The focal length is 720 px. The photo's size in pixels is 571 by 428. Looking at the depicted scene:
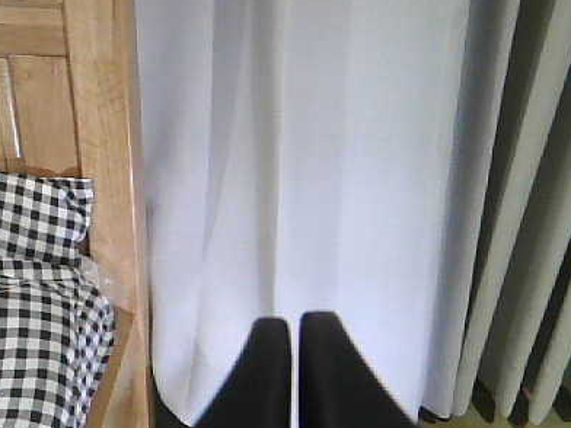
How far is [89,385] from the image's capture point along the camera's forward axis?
0.759m

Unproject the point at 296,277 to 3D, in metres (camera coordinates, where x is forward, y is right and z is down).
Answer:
(1.028, 0.016, 0.090)

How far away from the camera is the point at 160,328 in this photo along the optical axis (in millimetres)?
1128

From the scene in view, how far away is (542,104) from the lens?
1.017 metres

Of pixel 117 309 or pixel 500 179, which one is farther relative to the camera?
pixel 500 179

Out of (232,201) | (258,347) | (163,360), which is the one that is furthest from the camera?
(163,360)

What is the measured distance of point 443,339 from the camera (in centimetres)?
116.2

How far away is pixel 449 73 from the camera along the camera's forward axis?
892 mm

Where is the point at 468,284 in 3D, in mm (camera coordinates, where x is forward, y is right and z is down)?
(1097, 277, 107)

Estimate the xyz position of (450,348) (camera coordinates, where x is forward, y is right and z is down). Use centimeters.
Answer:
(116.6, 26.5, 21.6)

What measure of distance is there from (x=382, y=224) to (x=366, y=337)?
21.3 centimetres

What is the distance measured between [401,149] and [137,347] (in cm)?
42.3

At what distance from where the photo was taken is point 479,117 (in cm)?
101.8

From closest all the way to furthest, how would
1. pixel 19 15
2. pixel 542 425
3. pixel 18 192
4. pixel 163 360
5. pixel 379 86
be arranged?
1. pixel 19 15
2. pixel 18 192
3. pixel 379 86
4. pixel 163 360
5. pixel 542 425

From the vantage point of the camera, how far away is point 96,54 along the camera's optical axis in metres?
0.775

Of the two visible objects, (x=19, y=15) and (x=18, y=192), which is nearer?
(x=19, y=15)

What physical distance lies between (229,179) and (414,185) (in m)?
0.247

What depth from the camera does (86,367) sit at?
750 millimetres

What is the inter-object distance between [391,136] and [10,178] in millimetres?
466

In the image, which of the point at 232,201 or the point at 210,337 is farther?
the point at 210,337

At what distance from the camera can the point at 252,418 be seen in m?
0.087

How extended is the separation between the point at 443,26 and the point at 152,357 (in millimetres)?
662

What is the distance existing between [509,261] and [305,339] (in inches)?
46.19
